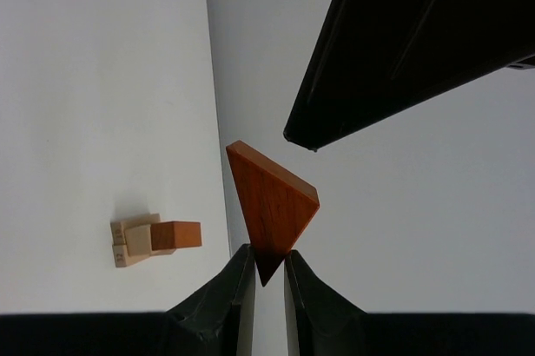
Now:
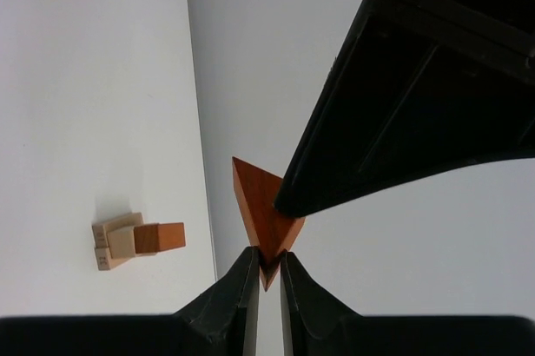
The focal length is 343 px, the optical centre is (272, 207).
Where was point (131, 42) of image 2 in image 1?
[153, 52]
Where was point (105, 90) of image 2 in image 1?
[127, 95]
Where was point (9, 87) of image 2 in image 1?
[36, 85]
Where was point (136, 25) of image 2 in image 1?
[159, 37]
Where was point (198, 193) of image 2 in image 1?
[217, 200]
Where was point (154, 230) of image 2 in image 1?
[170, 227]
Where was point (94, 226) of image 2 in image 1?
[112, 223]
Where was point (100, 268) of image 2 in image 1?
[117, 265]
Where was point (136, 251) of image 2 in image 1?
[153, 248]
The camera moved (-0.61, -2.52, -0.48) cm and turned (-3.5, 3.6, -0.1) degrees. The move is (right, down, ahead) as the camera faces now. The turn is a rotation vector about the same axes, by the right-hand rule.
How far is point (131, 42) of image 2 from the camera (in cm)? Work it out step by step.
Same point in image 1: (153, 52)
Lens distortion: small
Corrected for the turn = (153, 52) rotated by (3.5, -3.6, 0.1) degrees = (124, 22)
Disparity in y = 22 - 42 = -20 px
Pixels from centre = 22 - 207 = -185 px
Depth = (focal length · move down - pixels from centre · move ahead) / disparity = (343 · (-2.52) - (-185) · (-0.48)) / (-20) = (-864.36 - 88.8) / (-20) = -953.16 / (-20) = 47.7 cm
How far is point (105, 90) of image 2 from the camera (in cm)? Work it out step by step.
Same point in image 1: (127, 95)
Lens distortion: small
Corrected for the turn = (127, 95) rotated by (3.5, -3.6, 0.1) degrees = (97, 67)
Disparity in y = 67 - 90 = -23 px
Pixels from centre = 67 - 207 = -140 px
Depth = (focal length · move down - pixels from centre · move ahead) / disparity = (343 · (-2.52) - (-140) · (-0.48)) / (-23) = (-864.36 - 67.2) / (-23) = -931.56 / (-23) = 40.5 cm
